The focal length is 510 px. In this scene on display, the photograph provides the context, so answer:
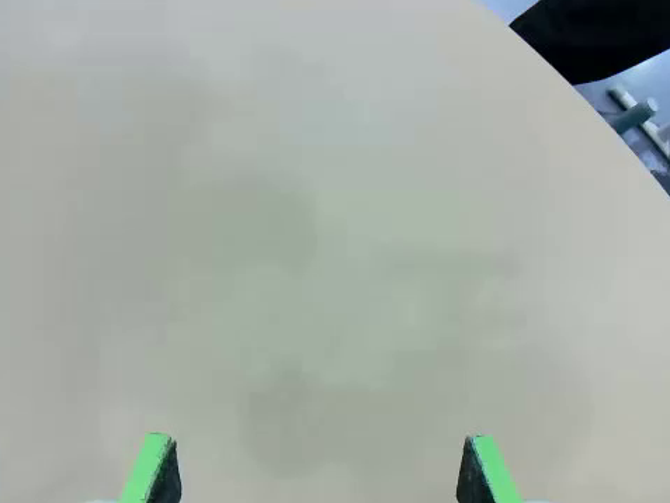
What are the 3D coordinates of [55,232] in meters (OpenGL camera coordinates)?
(-0.150, 0.012, -0.245)

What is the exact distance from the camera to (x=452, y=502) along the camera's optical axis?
0.260 meters

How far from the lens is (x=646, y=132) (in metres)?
1.574

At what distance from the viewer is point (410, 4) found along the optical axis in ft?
1.090

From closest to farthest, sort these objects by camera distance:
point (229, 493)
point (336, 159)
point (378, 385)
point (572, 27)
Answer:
point (229, 493) → point (378, 385) → point (336, 159) → point (572, 27)

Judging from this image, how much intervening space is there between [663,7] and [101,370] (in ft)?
3.071

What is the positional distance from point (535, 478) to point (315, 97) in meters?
0.269

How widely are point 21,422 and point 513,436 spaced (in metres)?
0.278

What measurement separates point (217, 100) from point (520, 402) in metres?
0.253

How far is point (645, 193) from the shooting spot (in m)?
0.348

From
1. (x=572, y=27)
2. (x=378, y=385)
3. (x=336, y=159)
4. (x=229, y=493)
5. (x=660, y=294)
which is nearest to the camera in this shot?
(x=229, y=493)

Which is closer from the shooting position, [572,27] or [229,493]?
[229,493]

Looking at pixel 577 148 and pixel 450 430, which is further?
pixel 577 148

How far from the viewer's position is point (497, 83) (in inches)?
13.12

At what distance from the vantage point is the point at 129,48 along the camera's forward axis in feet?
0.911

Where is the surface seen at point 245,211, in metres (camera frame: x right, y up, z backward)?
(-0.048, 0.022, -0.271)

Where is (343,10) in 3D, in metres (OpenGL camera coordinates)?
(0.006, 0.163, -0.317)

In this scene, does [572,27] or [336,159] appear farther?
[572,27]

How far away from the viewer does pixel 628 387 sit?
1.002ft

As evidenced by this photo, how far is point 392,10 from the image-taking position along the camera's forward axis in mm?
327

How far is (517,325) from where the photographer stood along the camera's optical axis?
29.4 cm

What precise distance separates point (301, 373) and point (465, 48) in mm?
247

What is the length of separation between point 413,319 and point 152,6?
25.4 centimetres
